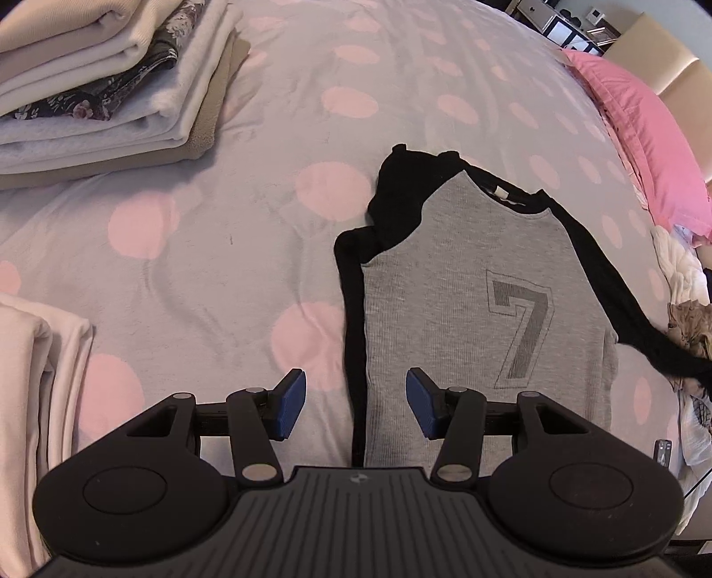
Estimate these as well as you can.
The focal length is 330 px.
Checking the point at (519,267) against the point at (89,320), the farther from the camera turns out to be the point at (519,267).
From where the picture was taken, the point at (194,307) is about 232 mm away.
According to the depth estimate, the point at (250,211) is 273 mm from the camera.
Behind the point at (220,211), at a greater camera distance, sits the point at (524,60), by 403 mm.
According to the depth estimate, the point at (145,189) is 249 mm from the camera.
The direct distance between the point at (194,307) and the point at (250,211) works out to 97 mm.
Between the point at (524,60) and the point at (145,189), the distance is 972 mm.
